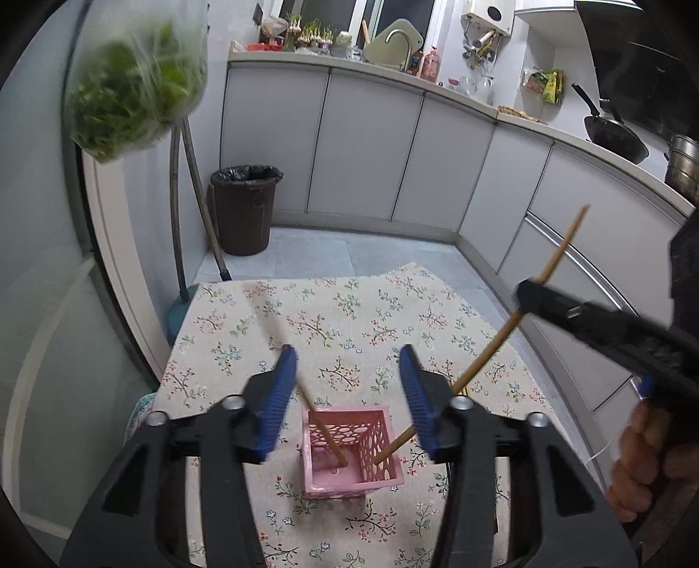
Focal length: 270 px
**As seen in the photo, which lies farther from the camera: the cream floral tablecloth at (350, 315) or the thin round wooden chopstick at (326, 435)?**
the cream floral tablecloth

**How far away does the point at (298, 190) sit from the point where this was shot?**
110.6 cm

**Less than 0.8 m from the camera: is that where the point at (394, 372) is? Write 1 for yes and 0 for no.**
1

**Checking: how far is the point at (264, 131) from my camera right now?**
91.1 cm

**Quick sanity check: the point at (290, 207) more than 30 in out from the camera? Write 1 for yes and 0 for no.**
1

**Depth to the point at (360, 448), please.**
26.4 cm

